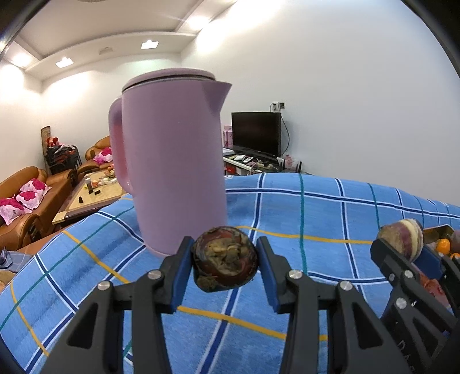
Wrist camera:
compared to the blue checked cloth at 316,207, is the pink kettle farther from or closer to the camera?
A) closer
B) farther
A

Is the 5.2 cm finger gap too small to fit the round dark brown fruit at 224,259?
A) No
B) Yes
A

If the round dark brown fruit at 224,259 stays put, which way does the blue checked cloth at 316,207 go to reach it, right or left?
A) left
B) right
A

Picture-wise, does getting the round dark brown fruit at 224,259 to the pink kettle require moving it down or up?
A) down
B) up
B

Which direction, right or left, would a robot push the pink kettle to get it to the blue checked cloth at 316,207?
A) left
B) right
B

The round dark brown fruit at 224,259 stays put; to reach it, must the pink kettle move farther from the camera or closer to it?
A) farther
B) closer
B

